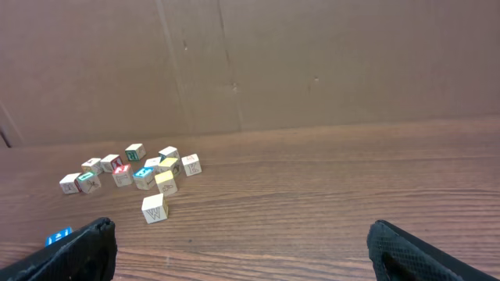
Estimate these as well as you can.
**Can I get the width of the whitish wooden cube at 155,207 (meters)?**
approx. 0.036 meters

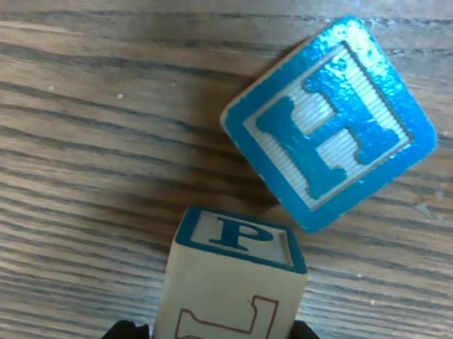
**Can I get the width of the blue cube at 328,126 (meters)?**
approx. 0.030 meters

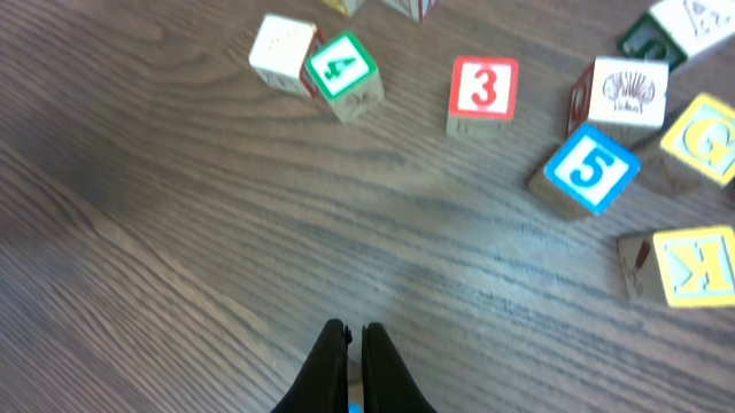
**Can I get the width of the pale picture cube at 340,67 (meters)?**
approx. 0.031 meters

